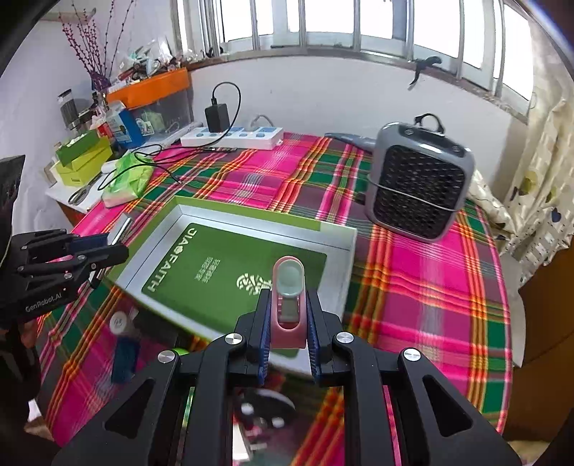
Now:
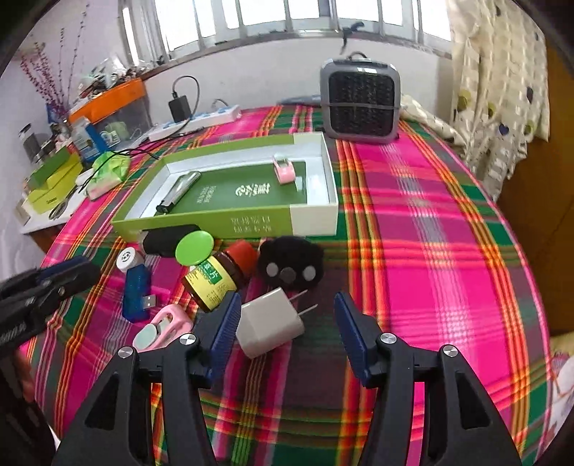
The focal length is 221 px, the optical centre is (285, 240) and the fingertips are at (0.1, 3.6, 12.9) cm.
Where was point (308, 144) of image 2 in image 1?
[335, 237]
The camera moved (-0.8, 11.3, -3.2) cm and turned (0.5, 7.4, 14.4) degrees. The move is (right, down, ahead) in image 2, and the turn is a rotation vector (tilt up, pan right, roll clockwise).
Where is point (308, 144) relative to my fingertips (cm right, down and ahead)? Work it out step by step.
Match in image 1: (335, 237)
Lens distortion: too large to triangulate
Depth by eye ~ 26.9 cm
Right of the camera ~ 3.0 cm
Down from the camera ~ -12.6 cm
Offset = (right, down, depth) - fingertips = (3.0, -12.6, 26.9) - (0.1, 3.6, 12.9) = (2.9, -16.2, 14.0) cm
Is that point where the fingertips would close? no
